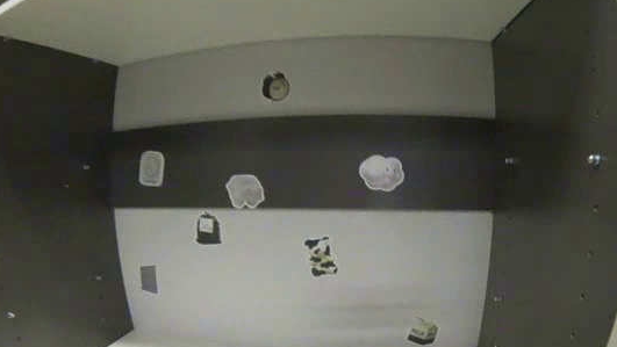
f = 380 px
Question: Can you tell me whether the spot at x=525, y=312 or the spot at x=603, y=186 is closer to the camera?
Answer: the spot at x=603, y=186

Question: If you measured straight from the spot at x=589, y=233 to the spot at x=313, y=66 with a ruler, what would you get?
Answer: 36.3cm

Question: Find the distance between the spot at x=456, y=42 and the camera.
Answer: 40.8cm

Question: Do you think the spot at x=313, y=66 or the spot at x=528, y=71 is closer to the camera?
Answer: the spot at x=528, y=71

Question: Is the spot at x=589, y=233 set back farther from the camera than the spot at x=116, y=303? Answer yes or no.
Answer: no

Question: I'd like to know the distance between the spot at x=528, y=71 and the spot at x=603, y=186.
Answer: 17.3cm

